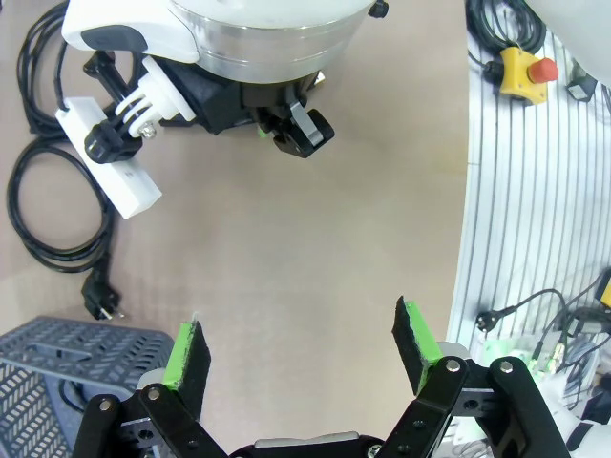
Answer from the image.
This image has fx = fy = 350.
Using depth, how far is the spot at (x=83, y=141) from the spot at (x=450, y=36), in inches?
14.1 inches

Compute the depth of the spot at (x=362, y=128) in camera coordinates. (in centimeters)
32.2 centimeters

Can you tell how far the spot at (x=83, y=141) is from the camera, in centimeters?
14.7 centimeters

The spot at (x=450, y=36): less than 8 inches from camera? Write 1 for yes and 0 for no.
0

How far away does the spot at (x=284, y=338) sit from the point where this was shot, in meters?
0.349 meters

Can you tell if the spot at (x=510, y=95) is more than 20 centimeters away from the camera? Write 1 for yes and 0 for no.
1

